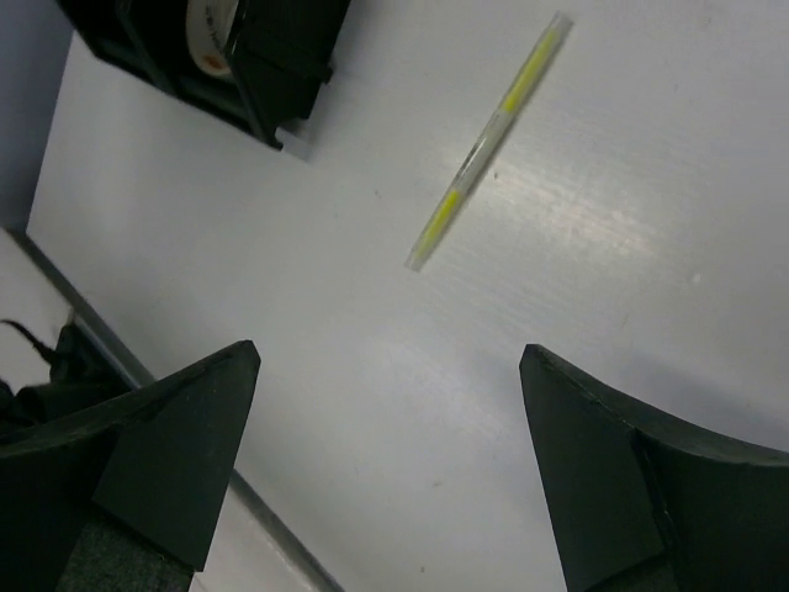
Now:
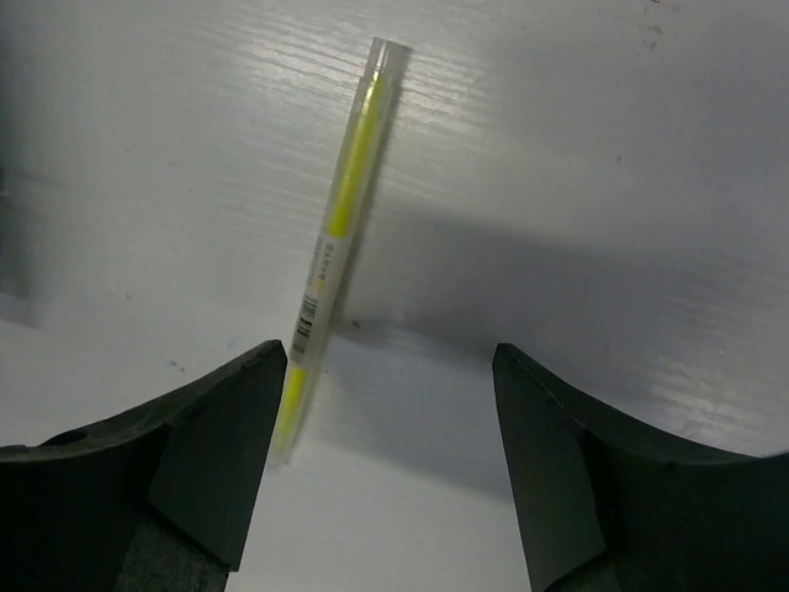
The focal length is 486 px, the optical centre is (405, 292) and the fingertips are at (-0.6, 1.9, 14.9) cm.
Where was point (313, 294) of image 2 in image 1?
[481, 140]
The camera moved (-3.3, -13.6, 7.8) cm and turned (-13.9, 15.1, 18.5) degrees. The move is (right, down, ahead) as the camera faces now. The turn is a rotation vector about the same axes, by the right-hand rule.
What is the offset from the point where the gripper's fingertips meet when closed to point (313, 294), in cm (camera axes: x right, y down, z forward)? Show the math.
Match in image 1: (481, 140)
Lens distortion: small
Corrected for the turn = (481, 140) rotated by (13.9, -15.1, -18.5) degrees = (275, -1)
Shift in y = -1 - 294 = -295 px
Pixels from centre = -1 - 292 = -293 px
Depth = (focal length * move down - pixels from centre * move ahead) / shift = (486 * (-13.6) - (-293) * 7.8) / (-295) = (-6609.6 - (-2285.4)) / (-295) = -4324.2 / (-295) = 14.7 cm
Right of the camera = (x - centre x) * depth / focal length = (313 - 405) * 14.7 / 486 = -2.8 cm
Down from the camera = (y - centre y) * depth / focal length = (294 - 292) * 14.7 / 486 = 0.1 cm
Offset = (right, down, depth) - fingertips = (-2.8, 0.1, 14.7) - (-0.6, 1.9, 14.9) = (-2.2, -1.8, -0.2) cm
Would the fingertips close on that exact spot? maybe
